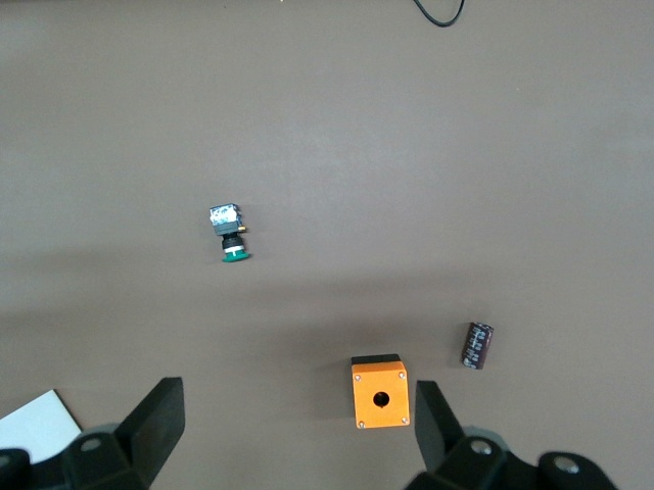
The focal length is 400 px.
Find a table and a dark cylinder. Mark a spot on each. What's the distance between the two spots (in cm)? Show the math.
Table: pixel (296, 403), depth ≈ 59.6 cm
Dark cylinder: pixel (476, 344), depth ≈ 56.0 cm
Gap across the image ≈ 27.7 cm
Depth gap = 59.6 − 56.0 = 3.6 cm
Straight-line distance = √(gap across the image² + depth gap²) = √(27.7² + 3.6²) = 27.9 cm
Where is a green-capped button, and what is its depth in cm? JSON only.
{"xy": [229, 237], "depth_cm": 55.3}
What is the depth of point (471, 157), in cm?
55.9
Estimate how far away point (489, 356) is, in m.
0.58
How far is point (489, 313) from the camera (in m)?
0.58
